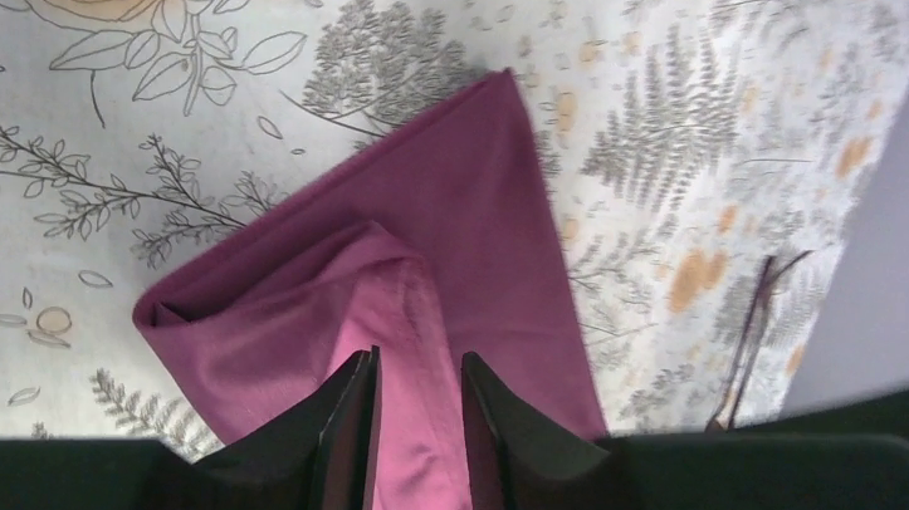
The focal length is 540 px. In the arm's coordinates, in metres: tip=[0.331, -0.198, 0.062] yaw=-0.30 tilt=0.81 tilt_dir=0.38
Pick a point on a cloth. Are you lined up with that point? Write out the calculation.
Cloth: at (401, 260)
Going straight down, the gripper lands at: (334, 304)
Gap right in the picture ~ 0.027 m
Gap up in the picture ~ 0.010 m
Picture right, in the arm's axes = (cos(yaw), sin(yaw)) = (cos(-0.30), sin(-0.30)) = (0.955, -0.296)
Picture up, in the arm's axes = (-sin(yaw), cos(yaw)) = (0.296, 0.955)
Move = gap right * picture right + gap up * picture up = 0.027 * (0.955, -0.296) + 0.010 * (0.296, 0.955) = (0.029, 0.002) m
Goal = tip + move = (0.331, -0.198) + (0.029, 0.002) = (0.360, -0.196) m
Length of the move = sqrt(0.029**2 + 0.002**2) = 0.029 m
Lined up (within 0.02 m)? 0.029 >= 0.02, so no
